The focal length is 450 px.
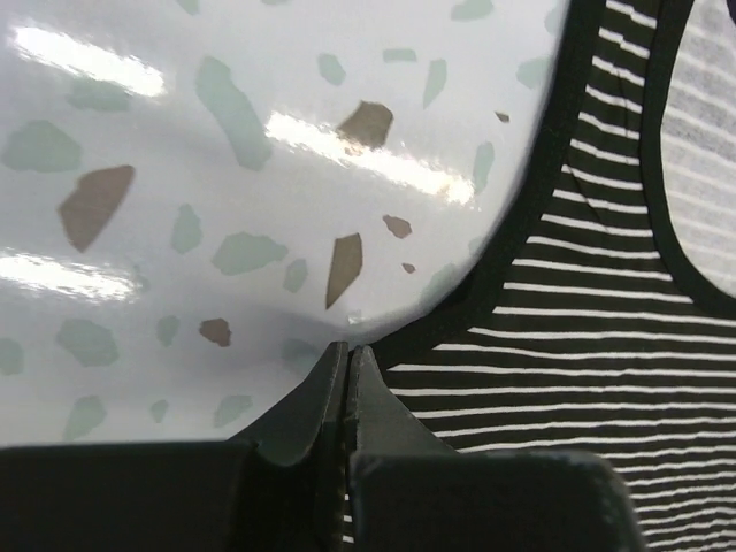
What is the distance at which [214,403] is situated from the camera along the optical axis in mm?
150

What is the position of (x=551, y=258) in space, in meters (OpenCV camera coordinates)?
(0.068, -0.008, 0.173)

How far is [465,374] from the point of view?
0.175m

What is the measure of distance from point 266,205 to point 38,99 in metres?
0.061

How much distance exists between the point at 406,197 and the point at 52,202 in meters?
0.102

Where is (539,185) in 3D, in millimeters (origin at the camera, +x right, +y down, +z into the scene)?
(60, -34, 163)

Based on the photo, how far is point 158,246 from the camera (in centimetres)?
13.0

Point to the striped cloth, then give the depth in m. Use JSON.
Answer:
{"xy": [598, 288], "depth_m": 0.186}

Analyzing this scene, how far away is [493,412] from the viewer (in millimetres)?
185

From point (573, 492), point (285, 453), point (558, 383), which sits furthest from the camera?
point (558, 383)

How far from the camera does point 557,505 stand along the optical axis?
0.031m

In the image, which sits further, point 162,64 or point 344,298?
point 344,298

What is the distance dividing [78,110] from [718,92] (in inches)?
8.87

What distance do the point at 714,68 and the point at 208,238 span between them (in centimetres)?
20.0

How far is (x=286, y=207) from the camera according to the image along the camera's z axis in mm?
138

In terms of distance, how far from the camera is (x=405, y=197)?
0.150m

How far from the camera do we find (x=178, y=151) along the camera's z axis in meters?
0.124

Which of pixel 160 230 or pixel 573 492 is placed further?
pixel 160 230
